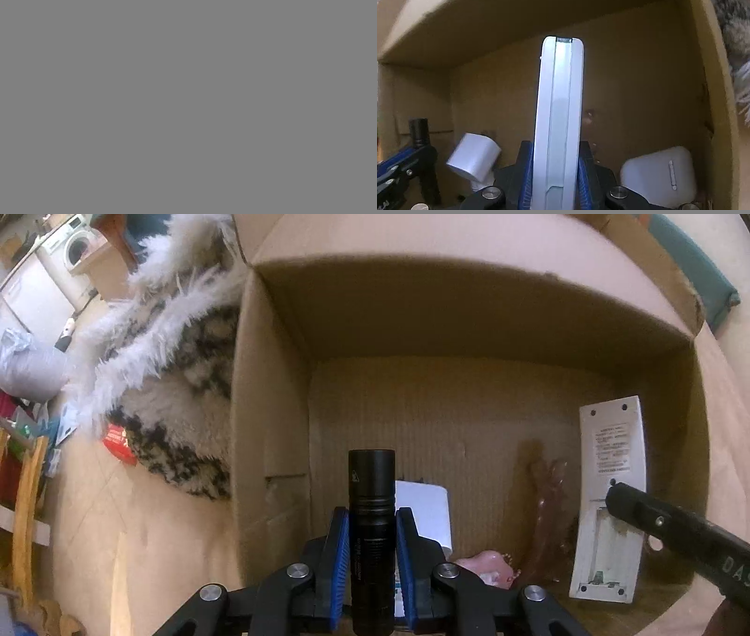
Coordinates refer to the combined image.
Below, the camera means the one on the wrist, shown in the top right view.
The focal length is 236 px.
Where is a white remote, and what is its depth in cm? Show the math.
Location: (560, 130)
Endpoints: (533, 152), (578, 155)
Apparent size = sqrt((578 - 533)**2 + (155 - 152)**2) = 45 px
Real size ~ 1.9 cm
Distance = focal length * real size / apparent size = 236 * 1.9 / 45 = 10.0 cm
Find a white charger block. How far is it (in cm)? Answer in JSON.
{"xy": [474, 156], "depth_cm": 20.4}
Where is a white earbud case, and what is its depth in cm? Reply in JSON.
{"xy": [661, 180], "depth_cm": 13.8}
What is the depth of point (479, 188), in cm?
21.7
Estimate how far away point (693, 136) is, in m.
0.146
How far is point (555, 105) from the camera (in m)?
0.099
